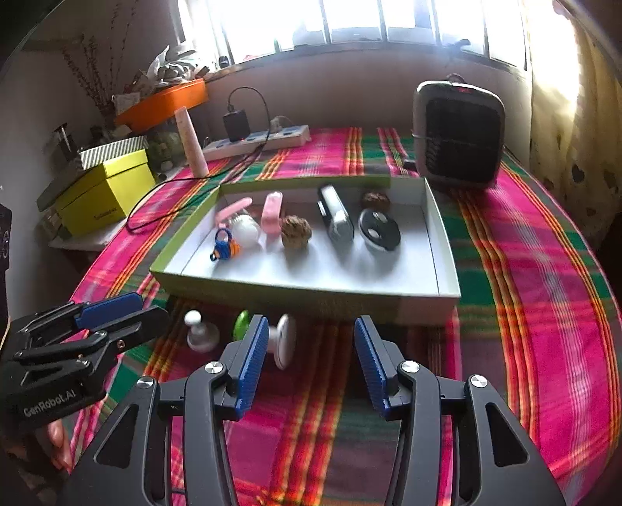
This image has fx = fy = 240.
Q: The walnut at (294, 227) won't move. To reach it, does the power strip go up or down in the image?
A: down
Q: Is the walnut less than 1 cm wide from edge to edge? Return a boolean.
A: False
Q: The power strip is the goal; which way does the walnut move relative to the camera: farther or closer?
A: farther
